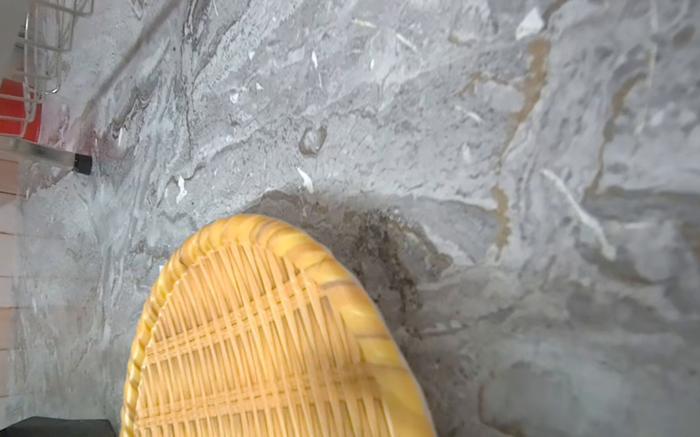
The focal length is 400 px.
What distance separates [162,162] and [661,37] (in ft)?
0.758

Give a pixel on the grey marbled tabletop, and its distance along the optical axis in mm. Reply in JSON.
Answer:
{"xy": [649, 163], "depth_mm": 82}

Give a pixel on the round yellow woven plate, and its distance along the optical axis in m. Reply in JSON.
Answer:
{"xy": [296, 386], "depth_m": 0.119}

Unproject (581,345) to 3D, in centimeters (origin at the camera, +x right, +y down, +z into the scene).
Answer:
(4.8, 2.5, 8.3)

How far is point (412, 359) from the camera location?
10.8 cm

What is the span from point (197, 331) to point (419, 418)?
0.363 feet

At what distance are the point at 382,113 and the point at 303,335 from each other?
6.8 cm

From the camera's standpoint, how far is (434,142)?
0.114 meters

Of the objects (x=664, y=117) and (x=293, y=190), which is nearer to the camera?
(x=664, y=117)

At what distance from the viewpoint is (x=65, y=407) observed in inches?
12.87

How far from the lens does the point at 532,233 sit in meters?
0.094

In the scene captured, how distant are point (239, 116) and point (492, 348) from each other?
14.4 centimetres

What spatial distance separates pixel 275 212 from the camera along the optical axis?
0.159m

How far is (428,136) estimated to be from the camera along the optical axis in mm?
116

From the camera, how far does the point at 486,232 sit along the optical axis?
101mm

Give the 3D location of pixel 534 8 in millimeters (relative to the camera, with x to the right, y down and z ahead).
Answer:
(43, -45, 102)

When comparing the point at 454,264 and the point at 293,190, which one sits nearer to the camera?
the point at 454,264

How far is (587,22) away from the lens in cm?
9.4

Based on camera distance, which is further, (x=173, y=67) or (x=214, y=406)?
(x=173, y=67)
